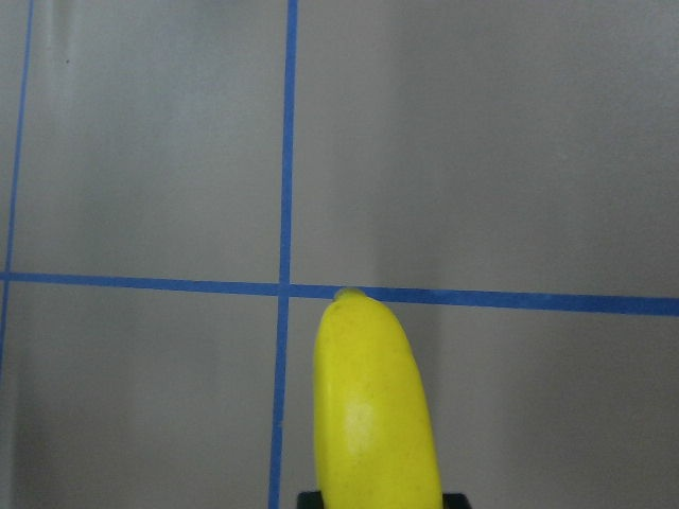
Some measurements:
Question: Report the depth value at point (282, 248). Use cm. Answer in JSON.
Answer: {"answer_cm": 39.7}

Question: I want to know how far point (476, 75) is from the camera. Use cm. Answer in JSON.
Answer: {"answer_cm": 33.3}

Question: Give me the difference in range between point (311, 148) and point (501, 296), the first being farther. Use cm. Answer in JSON.
Answer: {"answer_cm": 7.8}

